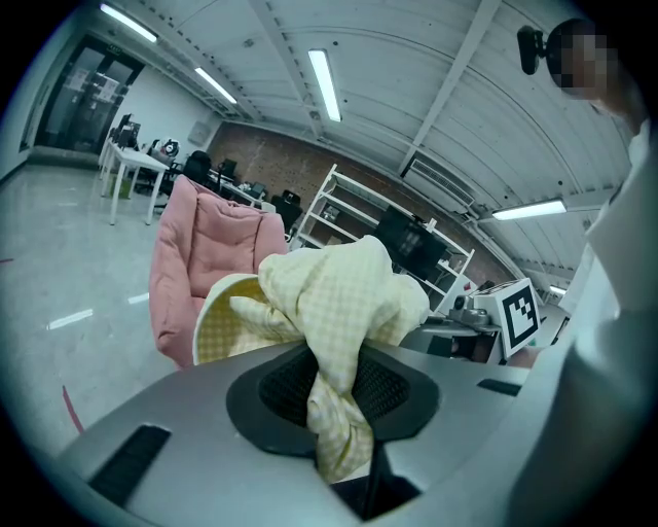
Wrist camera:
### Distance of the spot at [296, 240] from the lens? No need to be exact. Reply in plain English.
From the viewpoint of this photo, the spot at [296, 240] is 304 centimetres away.

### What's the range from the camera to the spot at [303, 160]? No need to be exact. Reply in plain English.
From where the picture was taken, the spot at [303, 160] is about 326 centimetres away.

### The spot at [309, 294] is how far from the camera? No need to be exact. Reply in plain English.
The camera sees the spot at [309, 294] at a depth of 10 centimetres.

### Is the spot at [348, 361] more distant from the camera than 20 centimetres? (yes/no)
no

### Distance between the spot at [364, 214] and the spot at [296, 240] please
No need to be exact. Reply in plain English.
The real-world distance between the spot at [364, 214] and the spot at [296, 240] is approximately 140 centimetres.

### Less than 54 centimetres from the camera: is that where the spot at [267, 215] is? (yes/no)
no

